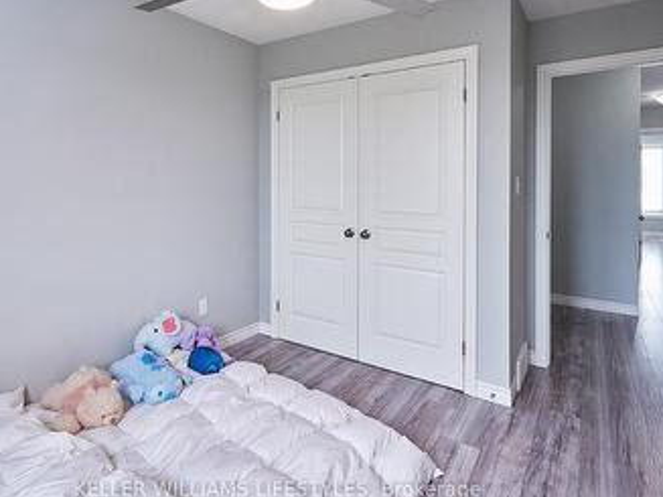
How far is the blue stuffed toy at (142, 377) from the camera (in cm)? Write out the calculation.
Edge pixels: (133, 351), (165, 401)
Physical span ≈ 31.3 cm
Apparent span = √((165 − 133)² + (401 − 351)²) = 59 px
Focal length ≈ 430 px
Distance from the camera = focal length × physical span / apparent span = 430 × 31.3 / 59 = 228.1 cm
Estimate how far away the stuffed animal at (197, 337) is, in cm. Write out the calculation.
Edge pixels: (179, 345), (220, 345)
Physical span ≈ 26.0 cm
Apparent span = 220 − 179 = 41 px
Distance from the camera = focal length × physical span / apparent span = 430 × 26.0 / 41 = 272.7 cm
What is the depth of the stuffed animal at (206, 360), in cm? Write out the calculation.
Edge pixels: (187, 361), (225, 362)
Physical span ≈ 21.9 cm
Apparent span = √((225 − 187)² + (362 − 361)²) = 38 px
Distance from the camera = focal length × physical span / apparent span = 430 × 21.9 / 38 = 247.8 cm
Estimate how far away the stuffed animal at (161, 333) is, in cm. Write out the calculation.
Edge pixels: (136, 334), (195, 333)
Physical span ≈ 35.3 cm
Apparent span = √((195 − 136)² + (334 − 333)²) = 59 px
Distance from the camera = focal length × physical span / apparent span = 430 × 35.3 / 59 = 257.3 cm
